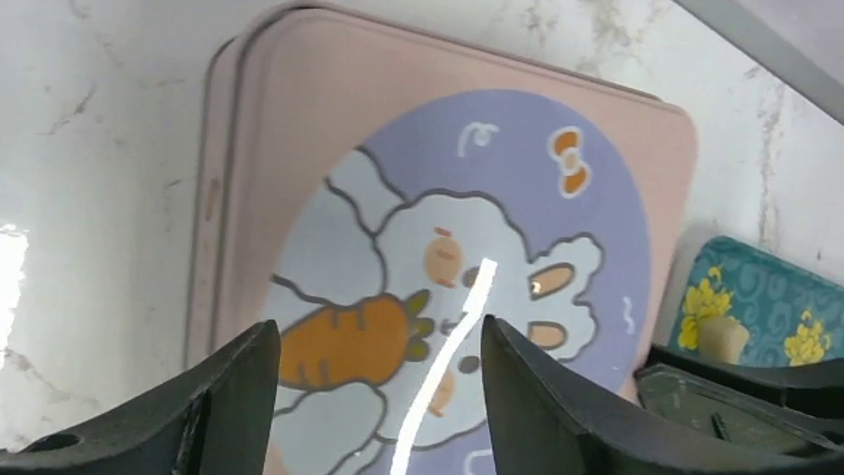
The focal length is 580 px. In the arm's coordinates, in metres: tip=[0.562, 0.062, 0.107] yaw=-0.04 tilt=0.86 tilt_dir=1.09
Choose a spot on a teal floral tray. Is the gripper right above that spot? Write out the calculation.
Teal floral tray: pixel (790, 308)
Spot straight below the gripper: (334, 313)
Error right in the picture ≈ 0.369 m
Error up in the picture ≈ -0.045 m
Picture right, in the arm's axes = (cos(yaw), sin(yaw)) = (cos(-0.04), sin(-0.04)) = (0.999, -0.040)
Picture up, in the arm's axes = (-sin(yaw), cos(yaw)) = (0.040, 0.999)
Move = error right × picture right + error up × picture up = 0.369 × (0.999, -0.040) + (-0.045) × (0.040, 0.999) = (0.367, -0.060) m
Goal = tip + move = (0.562, 0.062) + (0.367, -0.060) = (0.929, 0.002) m
Length of the move = √(0.367² + (-0.060)²) = 0.372 m
Lined up (within 0.02 m)? 0.372 ≥ 0.02, so no
